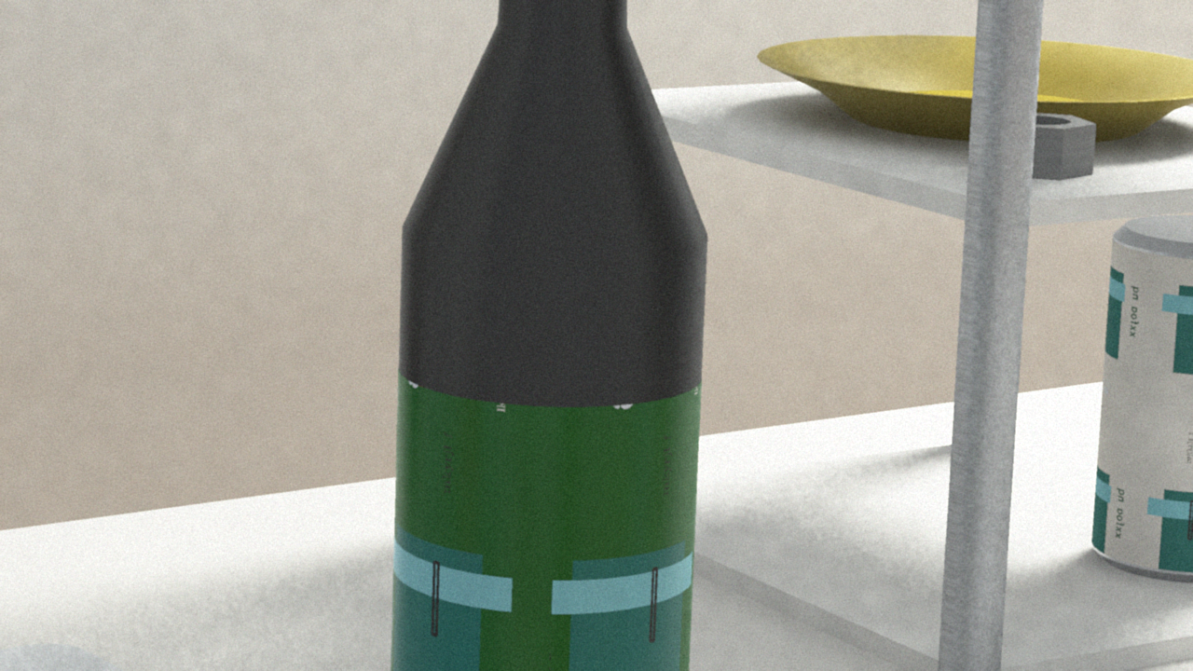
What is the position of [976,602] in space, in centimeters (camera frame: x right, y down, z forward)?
(12.0, 8.5, 108.4)

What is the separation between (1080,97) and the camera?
1.27 m

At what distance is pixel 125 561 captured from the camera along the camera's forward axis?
1219 mm

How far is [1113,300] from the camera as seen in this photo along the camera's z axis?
1.22 meters

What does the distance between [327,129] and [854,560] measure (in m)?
0.44

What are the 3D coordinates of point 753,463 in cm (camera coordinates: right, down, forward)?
(6.4, 5.2, 139.0)

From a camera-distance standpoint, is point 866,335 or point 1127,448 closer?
point 1127,448

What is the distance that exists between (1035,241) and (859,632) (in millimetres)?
713

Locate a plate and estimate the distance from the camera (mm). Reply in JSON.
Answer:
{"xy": [955, 74], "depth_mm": 1295}

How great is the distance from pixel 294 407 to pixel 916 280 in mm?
374

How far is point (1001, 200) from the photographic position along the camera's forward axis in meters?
1.06

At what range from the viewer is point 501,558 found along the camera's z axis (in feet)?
2.72

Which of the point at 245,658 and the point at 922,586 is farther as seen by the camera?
the point at 922,586

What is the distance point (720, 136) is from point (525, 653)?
0.39 metres

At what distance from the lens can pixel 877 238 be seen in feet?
5.79

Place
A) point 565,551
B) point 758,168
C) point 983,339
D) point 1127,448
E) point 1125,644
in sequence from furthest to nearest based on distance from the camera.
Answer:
point 758,168 → point 1127,448 → point 1125,644 → point 983,339 → point 565,551

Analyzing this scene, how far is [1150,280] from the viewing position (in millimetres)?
1195

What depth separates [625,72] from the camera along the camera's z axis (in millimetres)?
830
